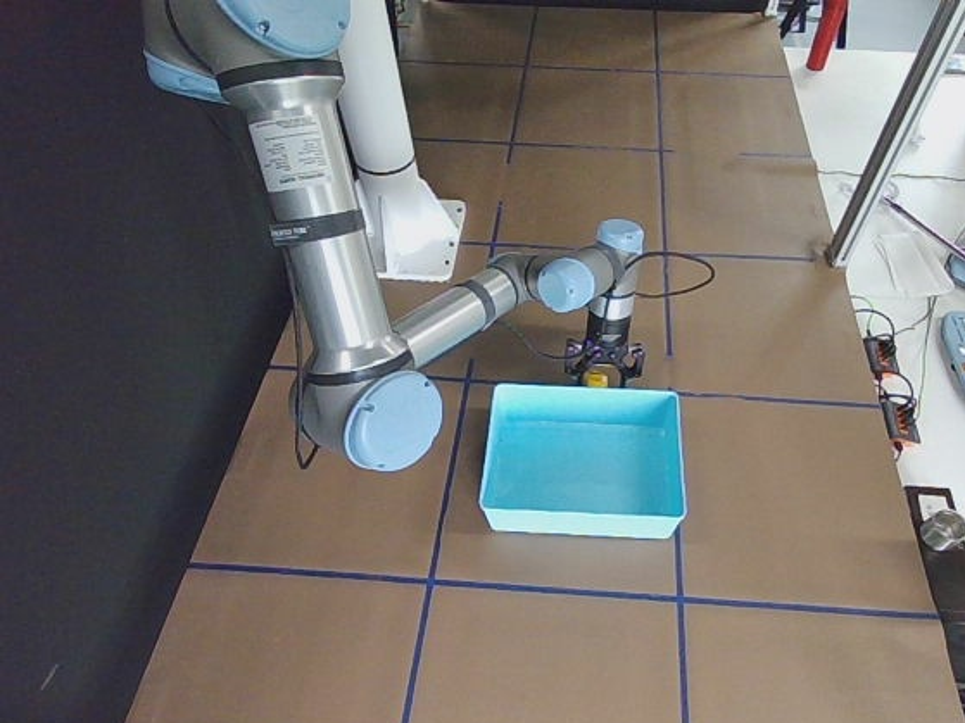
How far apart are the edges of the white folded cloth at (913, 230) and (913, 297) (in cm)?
21.9
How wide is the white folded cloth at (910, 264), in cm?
17.5
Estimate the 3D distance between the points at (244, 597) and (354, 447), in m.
0.492
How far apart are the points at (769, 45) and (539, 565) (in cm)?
187.4
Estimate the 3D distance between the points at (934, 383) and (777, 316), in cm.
37.6
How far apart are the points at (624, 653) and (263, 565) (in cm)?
59.5
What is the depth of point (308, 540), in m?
1.063
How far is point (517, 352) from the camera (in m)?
1.295
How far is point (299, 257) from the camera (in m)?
0.644
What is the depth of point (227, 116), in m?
0.611
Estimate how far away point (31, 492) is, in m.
0.811
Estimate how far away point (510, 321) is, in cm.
133.4
